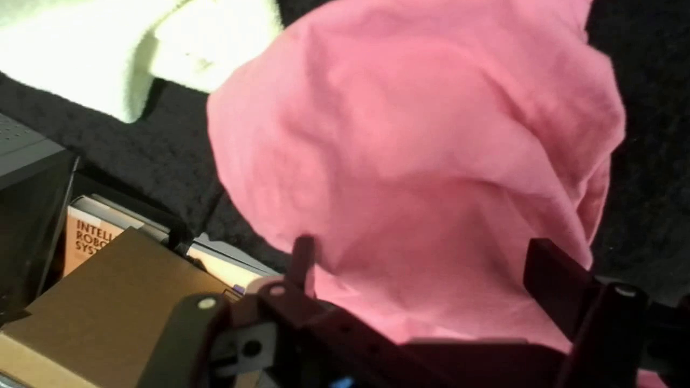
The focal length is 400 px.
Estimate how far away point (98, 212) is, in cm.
76.8
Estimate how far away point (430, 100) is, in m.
0.17
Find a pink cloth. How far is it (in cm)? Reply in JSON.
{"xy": [415, 127], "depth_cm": 17.0}
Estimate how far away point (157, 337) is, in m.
0.62
